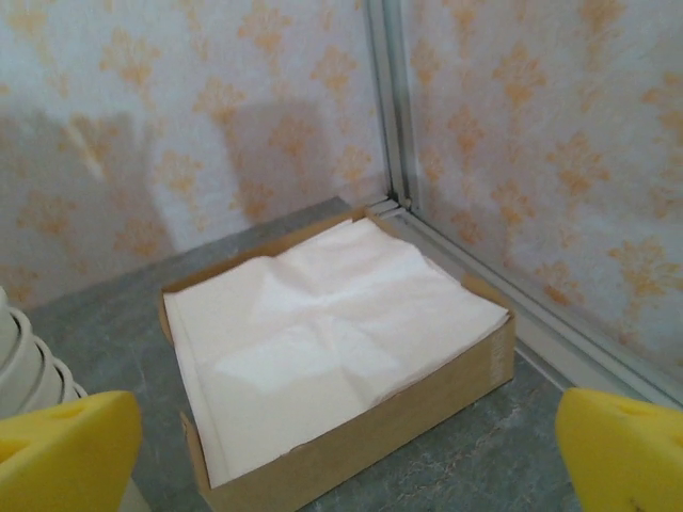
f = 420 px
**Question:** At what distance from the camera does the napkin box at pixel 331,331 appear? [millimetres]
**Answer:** That's 298 millimetres.

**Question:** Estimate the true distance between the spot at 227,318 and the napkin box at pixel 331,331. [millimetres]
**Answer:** roughly 91 millimetres

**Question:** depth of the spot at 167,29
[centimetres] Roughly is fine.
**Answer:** Depth: 42 centimetres.

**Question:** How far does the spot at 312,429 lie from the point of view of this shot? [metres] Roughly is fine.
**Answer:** Close to 0.23 metres.

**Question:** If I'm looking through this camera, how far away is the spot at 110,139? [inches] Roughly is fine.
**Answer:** Roughly 18 inches.

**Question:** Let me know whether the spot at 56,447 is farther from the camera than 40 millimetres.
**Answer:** yes

